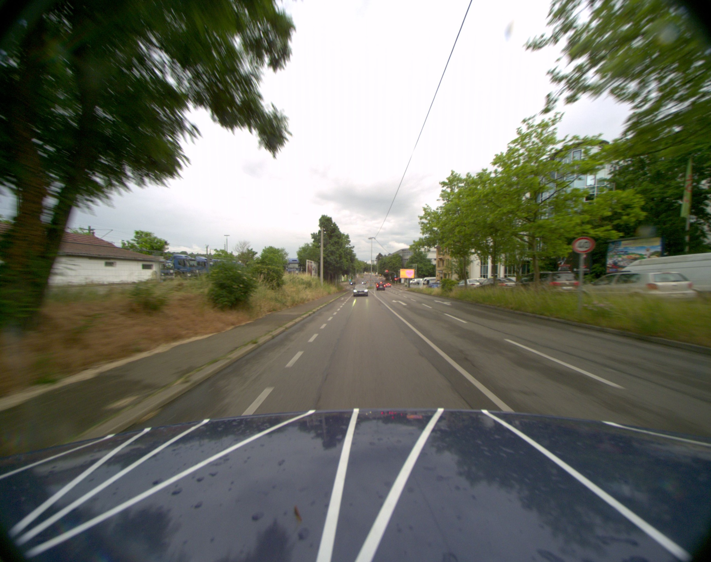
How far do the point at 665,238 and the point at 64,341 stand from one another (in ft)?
101

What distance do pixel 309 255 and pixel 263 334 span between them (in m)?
36.2

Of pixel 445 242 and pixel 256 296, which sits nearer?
pixel 256 296

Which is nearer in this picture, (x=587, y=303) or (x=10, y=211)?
(x=10, y=211)

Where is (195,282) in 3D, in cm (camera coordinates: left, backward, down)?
(816, -1262, -7)

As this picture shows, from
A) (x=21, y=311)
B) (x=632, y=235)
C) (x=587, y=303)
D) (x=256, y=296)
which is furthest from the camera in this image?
(x=632, y=235)

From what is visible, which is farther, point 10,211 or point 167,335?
point 167,335

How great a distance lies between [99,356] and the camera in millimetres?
4645

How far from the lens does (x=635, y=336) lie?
22.6 feet

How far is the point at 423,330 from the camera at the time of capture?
28.6ft

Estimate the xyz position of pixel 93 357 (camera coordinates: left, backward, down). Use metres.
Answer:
(4.84, -4.59, 1.36)

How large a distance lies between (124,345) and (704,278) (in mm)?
22285

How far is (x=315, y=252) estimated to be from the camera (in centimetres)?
4029

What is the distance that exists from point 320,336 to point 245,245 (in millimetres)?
61327

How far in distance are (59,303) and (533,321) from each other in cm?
1520

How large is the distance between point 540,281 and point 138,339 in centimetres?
1624

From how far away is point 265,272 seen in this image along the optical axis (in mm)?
16264

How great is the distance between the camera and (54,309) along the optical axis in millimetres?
5535

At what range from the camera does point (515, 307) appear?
13.1m

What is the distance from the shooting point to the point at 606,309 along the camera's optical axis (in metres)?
8.43

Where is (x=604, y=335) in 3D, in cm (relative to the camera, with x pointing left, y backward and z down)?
(-759, -766, 157)

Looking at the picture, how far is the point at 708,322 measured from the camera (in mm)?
6172

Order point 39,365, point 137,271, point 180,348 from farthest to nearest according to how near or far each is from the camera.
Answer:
1. point 137,271
2. point 180,348
3. point 39,365
